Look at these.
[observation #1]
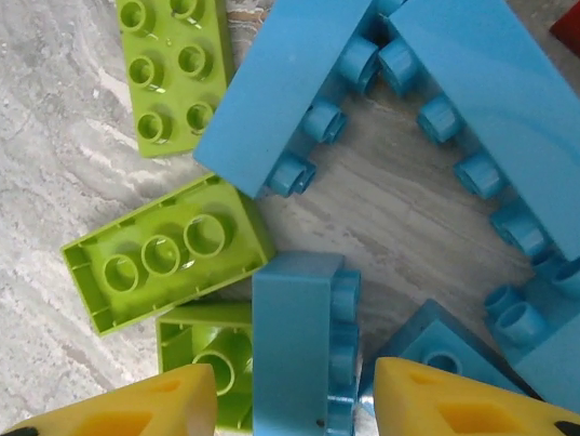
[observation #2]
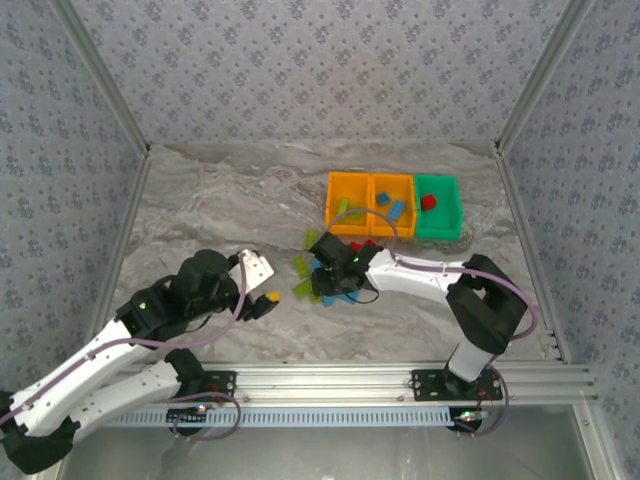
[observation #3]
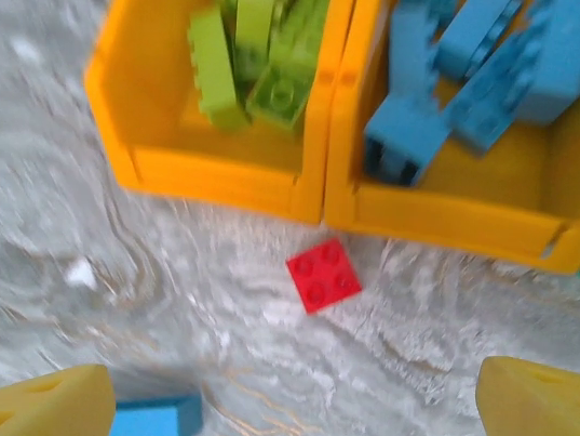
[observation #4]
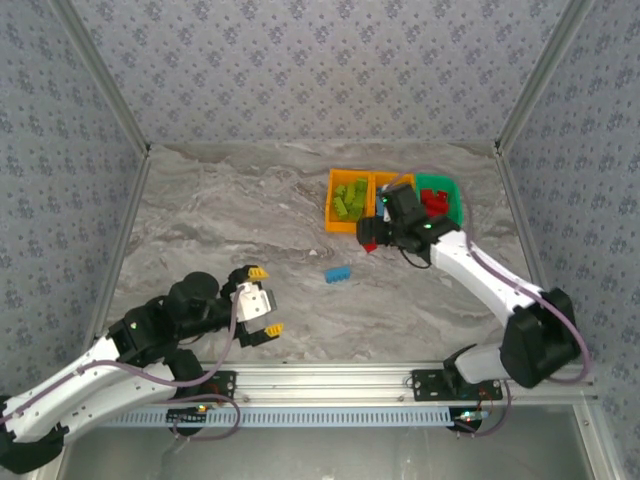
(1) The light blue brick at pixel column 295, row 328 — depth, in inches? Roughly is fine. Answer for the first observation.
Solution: 4
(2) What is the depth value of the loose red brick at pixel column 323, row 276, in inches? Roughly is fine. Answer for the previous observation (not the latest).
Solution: 9
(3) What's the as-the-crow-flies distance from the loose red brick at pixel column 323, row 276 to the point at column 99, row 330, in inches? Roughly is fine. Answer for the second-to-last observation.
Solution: 6
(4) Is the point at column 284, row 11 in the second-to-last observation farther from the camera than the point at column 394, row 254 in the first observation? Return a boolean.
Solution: true
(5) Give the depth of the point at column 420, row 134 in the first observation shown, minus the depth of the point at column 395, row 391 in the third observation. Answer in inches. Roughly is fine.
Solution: -4
